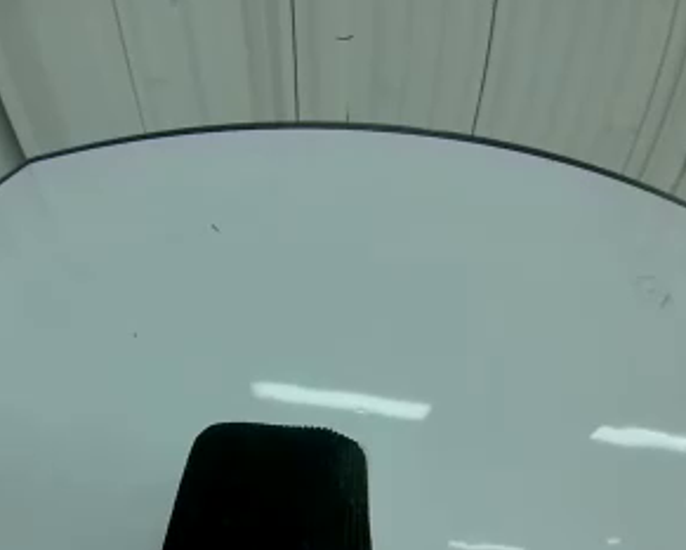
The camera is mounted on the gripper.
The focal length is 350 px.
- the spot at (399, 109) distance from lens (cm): 136
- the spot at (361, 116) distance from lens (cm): 137
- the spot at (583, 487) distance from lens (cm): 13
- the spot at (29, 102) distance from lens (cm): 119
